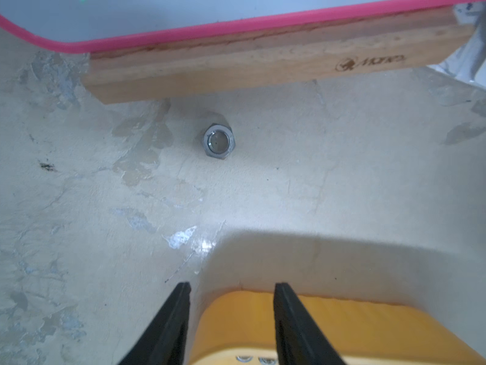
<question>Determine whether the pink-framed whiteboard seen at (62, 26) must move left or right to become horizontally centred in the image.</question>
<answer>right</answer>
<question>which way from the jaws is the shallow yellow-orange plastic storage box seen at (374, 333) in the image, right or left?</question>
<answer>right</answer>
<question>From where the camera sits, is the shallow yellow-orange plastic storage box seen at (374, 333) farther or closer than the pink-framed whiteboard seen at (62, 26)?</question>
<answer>farther</answer>
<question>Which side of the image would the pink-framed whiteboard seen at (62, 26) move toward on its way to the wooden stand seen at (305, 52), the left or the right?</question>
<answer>right</answer>
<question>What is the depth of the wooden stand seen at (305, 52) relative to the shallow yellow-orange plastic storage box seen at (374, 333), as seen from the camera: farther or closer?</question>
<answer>closer</answer>
